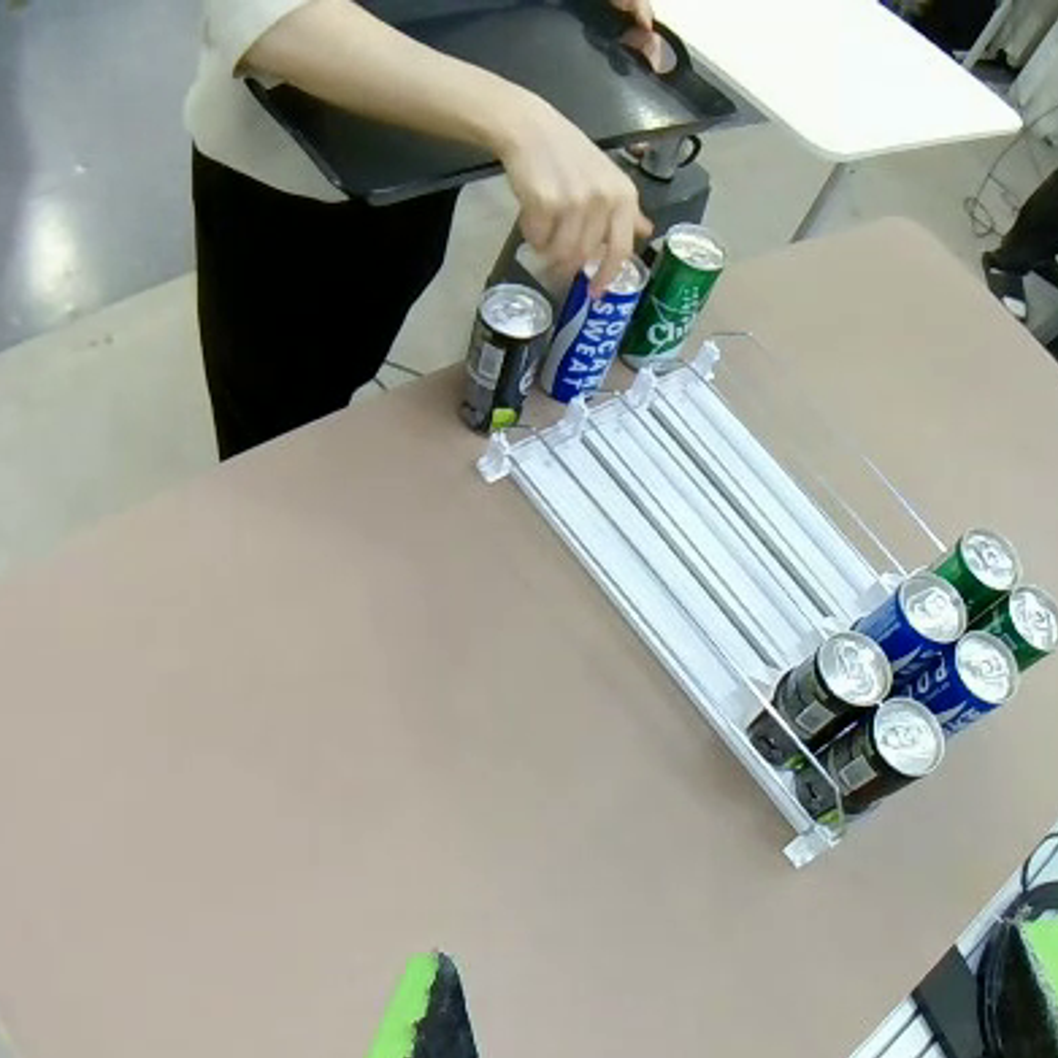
Say which is nearer to the lens: the can at (512,323) or the tray at (553,47). Answer: the can
Can I get the width of the can at (512,323), in cm? Answer: 4.9 centimetres
Please report the distance between the lens and the rack at (694,488). In cm, please. Answer: 77.6 centimetres
